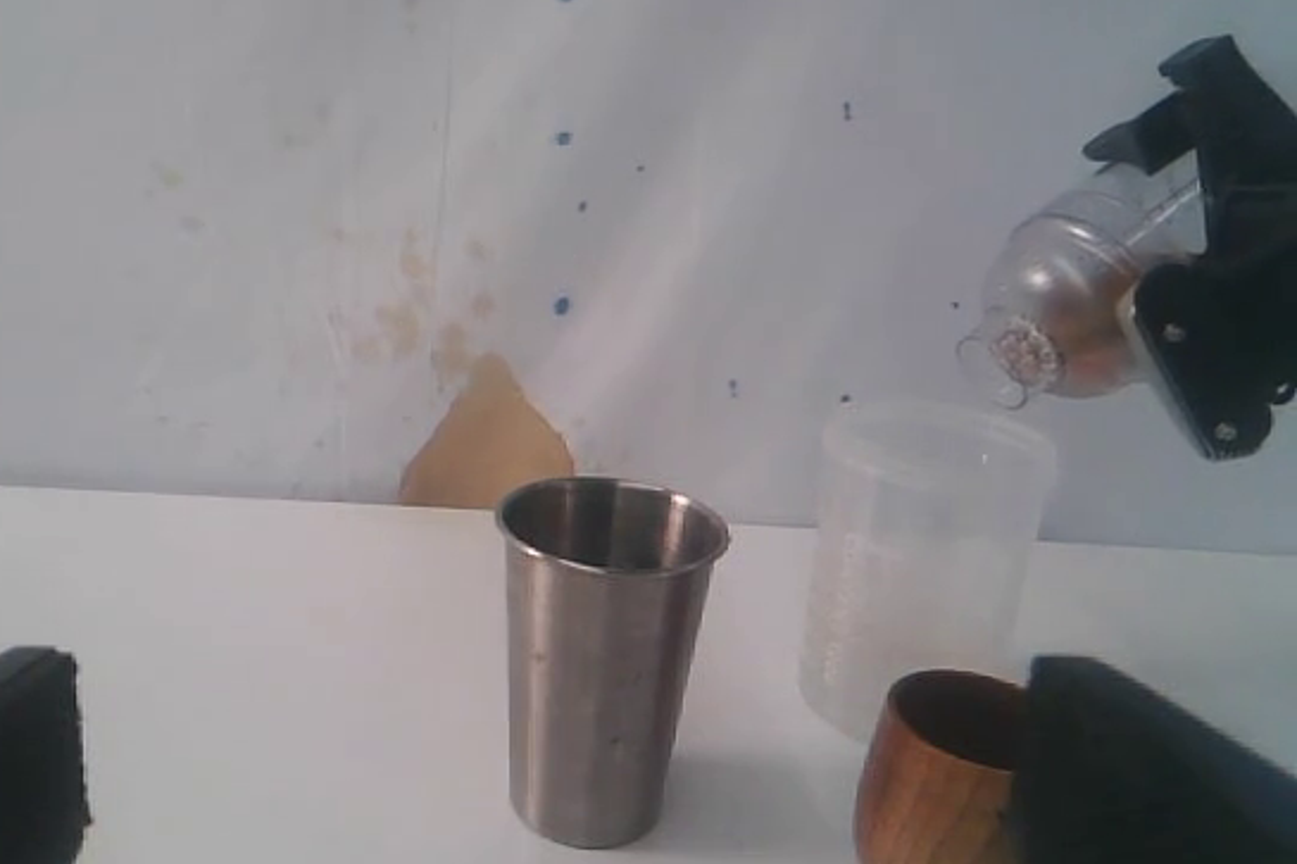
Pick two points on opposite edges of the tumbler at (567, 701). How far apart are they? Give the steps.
Physical span ≈ 14.0 cm
Edge pixels: (535, 830), (624, 481)
Apparent span = √((624 - 535)² + (830 - 481)²) = 360 px
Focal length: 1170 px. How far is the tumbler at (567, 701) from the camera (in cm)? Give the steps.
Distance = focal length × physical span / apparent span = 1170 × 14.0 / 360 = 45.5 cm
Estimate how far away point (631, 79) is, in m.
0.685
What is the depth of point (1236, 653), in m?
0.639
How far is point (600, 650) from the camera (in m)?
0.410
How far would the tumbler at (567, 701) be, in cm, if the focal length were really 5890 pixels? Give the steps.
Distance = focal length × physical span / apparent span = 5890 × 14.0 / 360 = 229.1 cm
